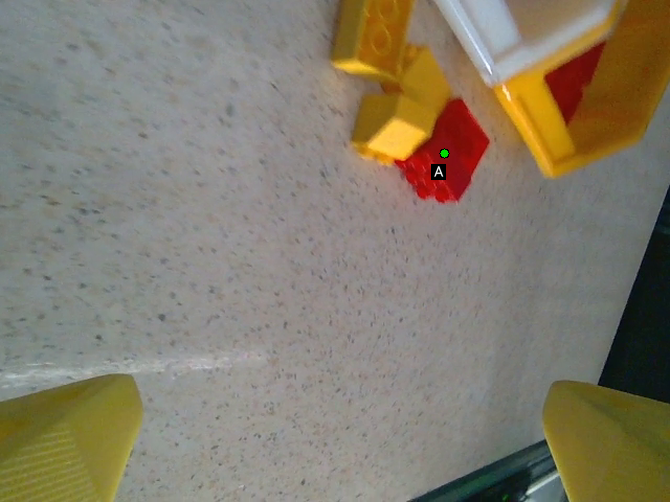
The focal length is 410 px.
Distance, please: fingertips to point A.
18.9 centimeters.

